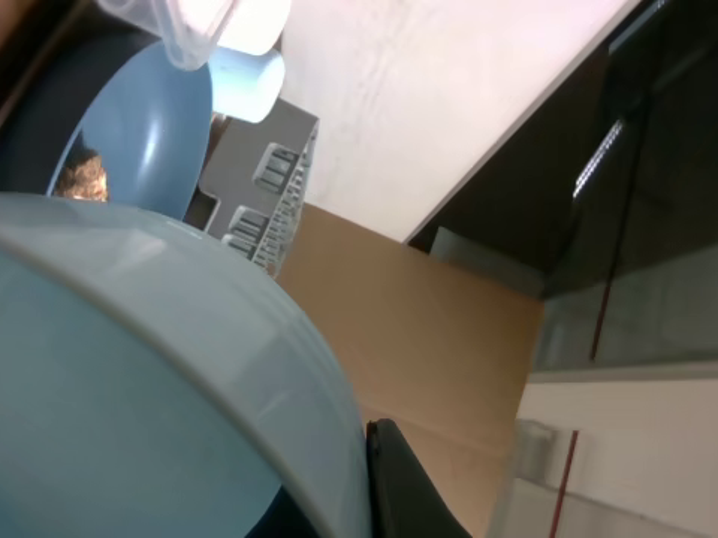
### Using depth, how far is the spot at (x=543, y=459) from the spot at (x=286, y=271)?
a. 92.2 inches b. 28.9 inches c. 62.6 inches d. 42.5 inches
a

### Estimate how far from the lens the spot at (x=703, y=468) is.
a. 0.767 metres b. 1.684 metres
b

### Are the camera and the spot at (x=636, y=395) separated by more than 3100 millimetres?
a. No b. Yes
a

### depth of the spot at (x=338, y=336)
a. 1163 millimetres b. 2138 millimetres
a

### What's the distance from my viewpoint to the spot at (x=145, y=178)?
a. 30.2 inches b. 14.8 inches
b

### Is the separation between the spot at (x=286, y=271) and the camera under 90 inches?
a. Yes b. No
a

